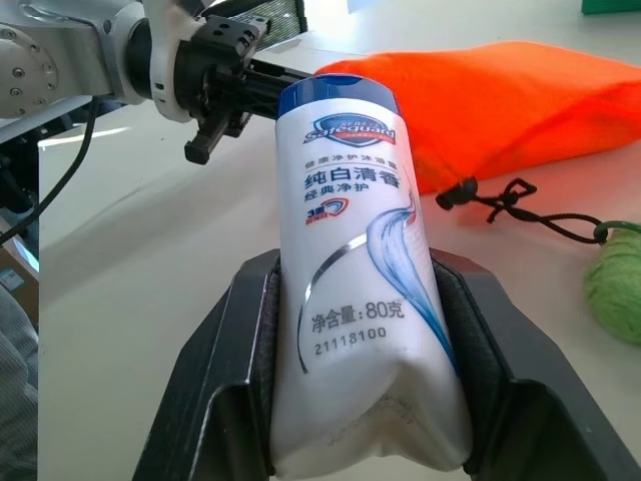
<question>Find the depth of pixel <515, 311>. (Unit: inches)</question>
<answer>2.5 inches</answer>
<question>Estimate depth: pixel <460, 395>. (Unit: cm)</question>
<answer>6.2 centimetres</answer>
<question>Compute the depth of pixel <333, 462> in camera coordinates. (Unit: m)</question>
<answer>0.065 metres</answer>
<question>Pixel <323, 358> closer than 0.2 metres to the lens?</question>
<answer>Yes</answer>
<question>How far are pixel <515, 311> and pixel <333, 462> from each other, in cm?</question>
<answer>3.9 centimetres</answer>
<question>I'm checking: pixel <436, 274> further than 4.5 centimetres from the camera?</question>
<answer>Yes</answer>
